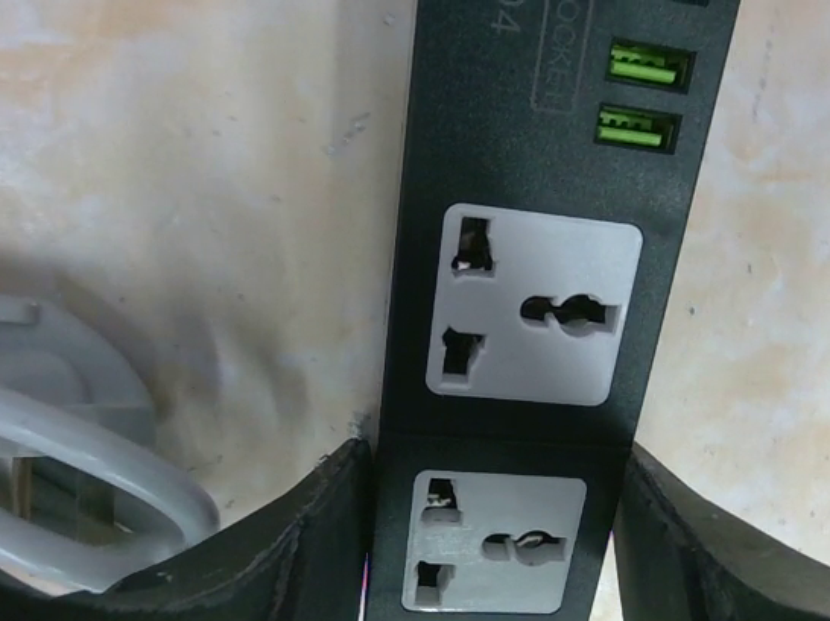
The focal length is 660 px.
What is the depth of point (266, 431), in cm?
14.7
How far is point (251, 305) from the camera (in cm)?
13.5
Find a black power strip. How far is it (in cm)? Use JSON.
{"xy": [563, 87], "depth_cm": 10.1}
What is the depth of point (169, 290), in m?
0.131
